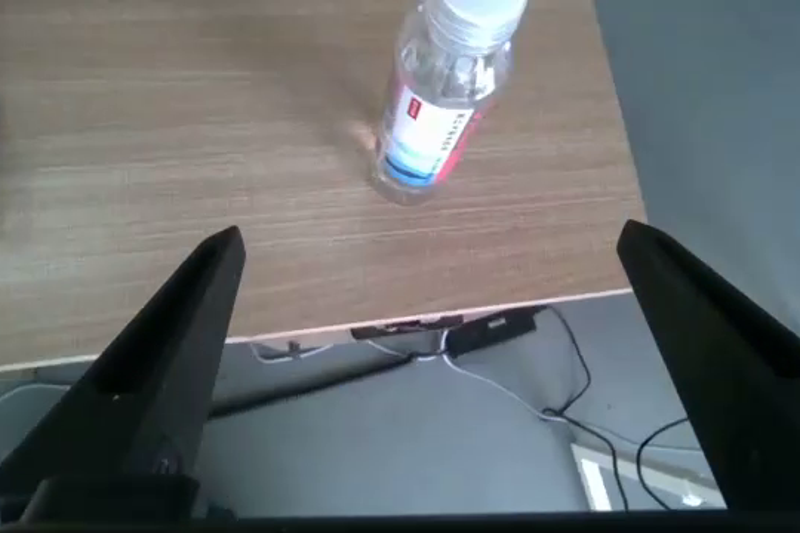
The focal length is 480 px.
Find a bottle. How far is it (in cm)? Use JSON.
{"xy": [454, 45], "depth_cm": 24.1}
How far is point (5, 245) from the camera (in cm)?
33.5
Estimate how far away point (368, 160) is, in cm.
39.3
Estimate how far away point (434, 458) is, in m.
1.074
